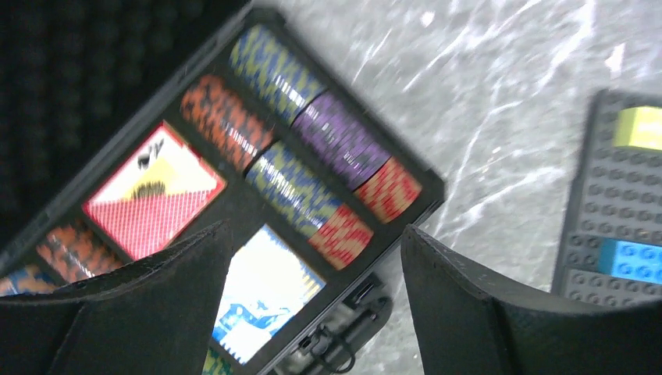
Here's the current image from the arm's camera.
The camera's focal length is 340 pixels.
the pink card pack seen at (151,199) estimated length: 3.7 inches
object width the pink card pack seen at (151,199): 2.6 inches
the pink card pack seen at (151,199) depth: 9.8 inches
estimated depth of the blue-white card pack seen at (265,300): 10.0 inches
3D dist the pink card pack seen at (151,199) to the blue-white card pack seen at (265,300): 4.5 inches
depth reading for the case handle: 11.7 inches
